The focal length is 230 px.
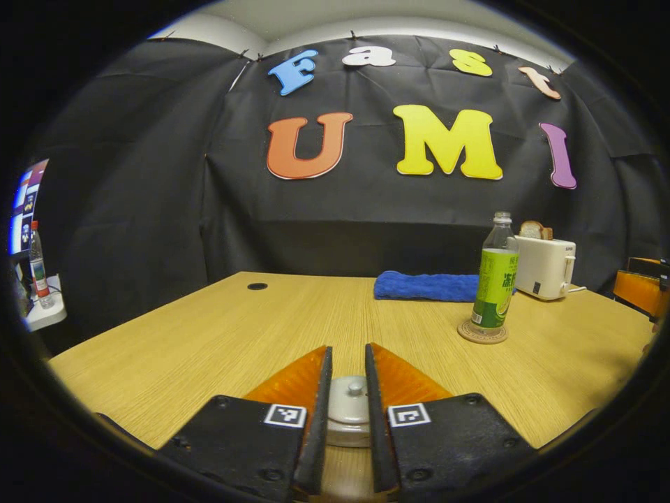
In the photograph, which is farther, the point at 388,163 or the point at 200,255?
the point at 200,255

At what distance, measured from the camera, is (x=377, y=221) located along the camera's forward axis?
2.009 feet

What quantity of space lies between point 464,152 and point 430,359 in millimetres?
639

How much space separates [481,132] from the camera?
1.637ft

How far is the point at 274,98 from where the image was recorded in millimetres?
700

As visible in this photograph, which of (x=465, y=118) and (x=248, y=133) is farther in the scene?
(x=248, y=133)

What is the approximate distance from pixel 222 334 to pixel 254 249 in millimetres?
491

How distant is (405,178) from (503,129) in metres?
0.436

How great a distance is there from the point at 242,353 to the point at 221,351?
3.1 centimetres

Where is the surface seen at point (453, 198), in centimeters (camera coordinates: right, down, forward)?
(33.6, -17.4, 55.9)

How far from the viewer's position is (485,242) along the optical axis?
10.51 inches

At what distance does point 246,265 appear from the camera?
29.83 inches

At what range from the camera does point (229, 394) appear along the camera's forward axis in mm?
160

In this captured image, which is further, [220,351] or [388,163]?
[388,163]

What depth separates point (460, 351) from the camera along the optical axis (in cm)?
23.3

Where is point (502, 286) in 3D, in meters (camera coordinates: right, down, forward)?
(0.228, 0.054, 0.240)

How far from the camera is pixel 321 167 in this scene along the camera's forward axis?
0.656m

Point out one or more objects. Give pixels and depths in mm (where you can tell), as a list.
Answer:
- teapot lid [348,407]
- round coaster [482,332]: 256 mm
